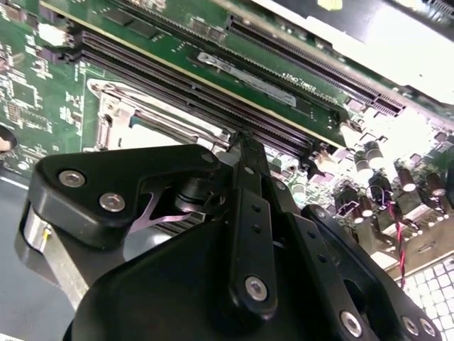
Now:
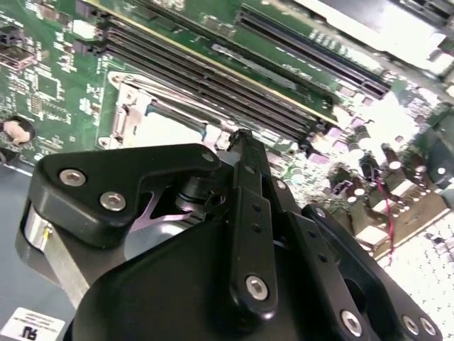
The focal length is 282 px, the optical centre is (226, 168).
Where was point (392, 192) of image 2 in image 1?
[405, 216]
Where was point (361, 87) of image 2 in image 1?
[373, 103]
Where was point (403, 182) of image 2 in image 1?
[418, 206]
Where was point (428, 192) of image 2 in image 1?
[446, 217]
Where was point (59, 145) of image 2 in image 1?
[43, 154]
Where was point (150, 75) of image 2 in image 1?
[133, 84]
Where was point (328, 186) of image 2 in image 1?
[332, 204]
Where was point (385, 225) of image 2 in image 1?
[395, 249]
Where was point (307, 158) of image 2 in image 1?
[309, 178]
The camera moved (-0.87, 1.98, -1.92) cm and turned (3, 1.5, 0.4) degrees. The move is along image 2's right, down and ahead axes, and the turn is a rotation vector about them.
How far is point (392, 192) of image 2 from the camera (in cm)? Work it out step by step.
Match in image 1: (405, 216)
Lens distortion: small
With the camera's turn undone = (405, 216) rotated by (-3, -1.5, -0.4) degrees = (397, 229)
Parallax in y = 229 − 192 = 37 px
Pixels from centre = 229 − 168 = 61 px
Depth = (focal length × move down − pixels from centre × move ahead) / parallax = (282 × 1.98 − 61 × (-1.92)) / 37 = (558.36 − (-117.12)) / 37 = 675.48 / 37 = 18.3 cm
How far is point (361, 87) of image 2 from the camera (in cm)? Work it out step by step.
Match in image 1: (373, 103)
Lens distortion: small
With the camera's turn undone = (373, 103) rotated by (-3, -1.5, -0.4) degrees = (362, 118)
Parallax in y = 118 − 87 = 31 px
Pixels from centre = 118 − 168 = -50 px
Depth = (focal length × move down − pixels from centre × move ahead) / parallax = (282 × 1.98 − (-50) × (-1.92)) / 31 = (558.36 − 96) / 31 = 462.36 / 31 = 14.9 cm
